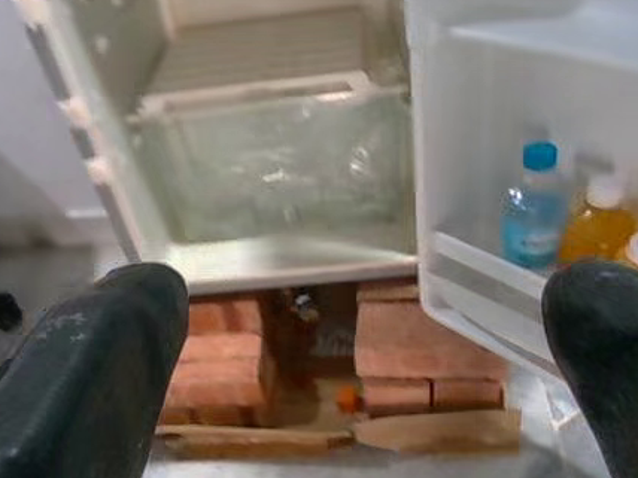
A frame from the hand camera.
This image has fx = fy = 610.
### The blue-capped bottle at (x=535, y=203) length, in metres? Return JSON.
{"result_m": 0.123}

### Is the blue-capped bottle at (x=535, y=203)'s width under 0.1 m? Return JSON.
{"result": true}

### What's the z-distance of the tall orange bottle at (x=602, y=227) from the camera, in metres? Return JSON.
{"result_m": 0.531}

